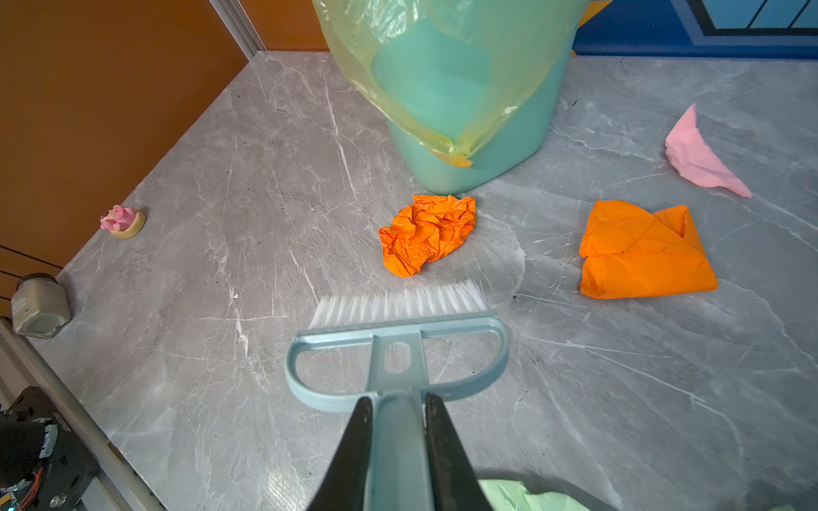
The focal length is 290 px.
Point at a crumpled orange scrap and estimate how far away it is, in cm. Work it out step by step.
Pixel: (429, 232)
Edge pixels: (388, 269), (459, 198)
Size in pixels = sqrt((459 - 388)^2 + (269 - 198)^2) = 100 px
Physical size ≈ 11.8 cm
Depth = focal length * physical size / size in pixels = 290 * 11.8 / 100 = 34.2 cm
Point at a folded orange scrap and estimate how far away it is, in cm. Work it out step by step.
Pixel: (641, 252)
Edge pixels: (648, 212), (649, 297)
Size in pixels = sqrt((649 - 648)^2 + (297 - 212)^2) = 85 px
Physical size ≈ 7.5 cm
Depth = focal length * physical size / size in pixels = 290 * 7.5 / 85 = 25.6 cm
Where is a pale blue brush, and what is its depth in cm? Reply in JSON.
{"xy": [398, 337], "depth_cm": 13.2}
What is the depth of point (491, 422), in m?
0.26
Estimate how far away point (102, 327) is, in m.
0.43
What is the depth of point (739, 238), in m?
0.27
